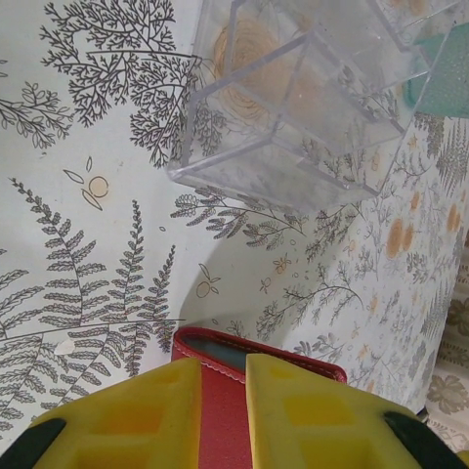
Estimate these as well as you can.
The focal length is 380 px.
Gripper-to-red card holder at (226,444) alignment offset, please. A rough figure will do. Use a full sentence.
The end effector points straight at the red card holder at (226,444) after shifting 1 mm to the right and 61 mm down.

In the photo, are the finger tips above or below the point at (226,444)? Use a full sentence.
In the photo, the finger tips are above the point at (226,444).

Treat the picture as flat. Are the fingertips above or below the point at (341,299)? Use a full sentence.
In the picture, the fingertips are below the point at (341,299).

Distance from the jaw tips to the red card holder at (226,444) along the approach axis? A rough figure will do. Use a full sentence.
The approach depth from the fingertips to the red card holder at (226,444) is about 25 mm.

